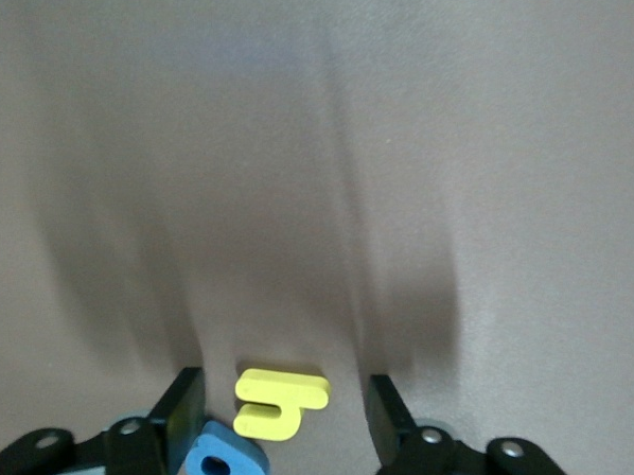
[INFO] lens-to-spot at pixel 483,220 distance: 13.6 cm
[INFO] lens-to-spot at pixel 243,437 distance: 15.7 cm
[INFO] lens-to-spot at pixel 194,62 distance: 13.7 cm
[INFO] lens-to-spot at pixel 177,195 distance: 14.4 cm
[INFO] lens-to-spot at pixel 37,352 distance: 15.9 cm
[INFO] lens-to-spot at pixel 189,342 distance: 15.2 cm
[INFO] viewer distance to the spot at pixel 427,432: 11.1 cm
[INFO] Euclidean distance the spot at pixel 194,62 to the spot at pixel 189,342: 10.0 cm
